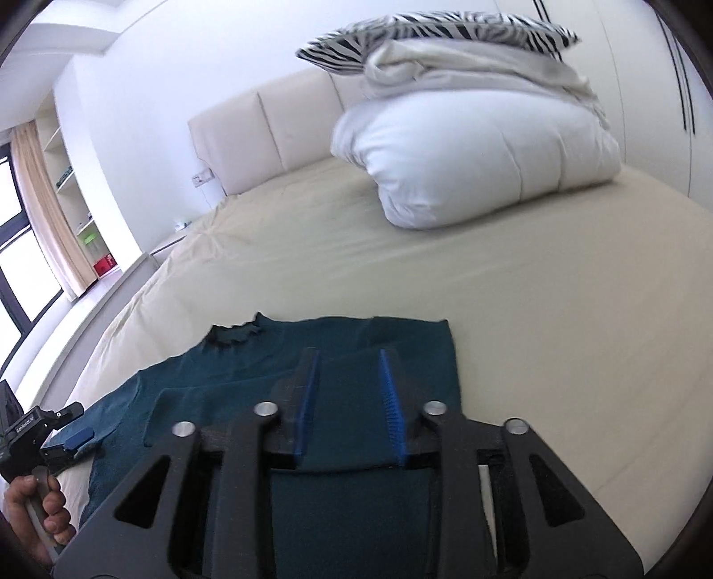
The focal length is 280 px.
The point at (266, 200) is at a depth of 1025 millimetres.
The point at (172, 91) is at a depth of 1230 millimetres.
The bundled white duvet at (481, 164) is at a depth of 328 millimetres.
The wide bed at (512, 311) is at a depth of 243 millimetres.
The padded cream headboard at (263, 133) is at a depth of 1319 millimetres.
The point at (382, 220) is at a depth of 514 millimetres.
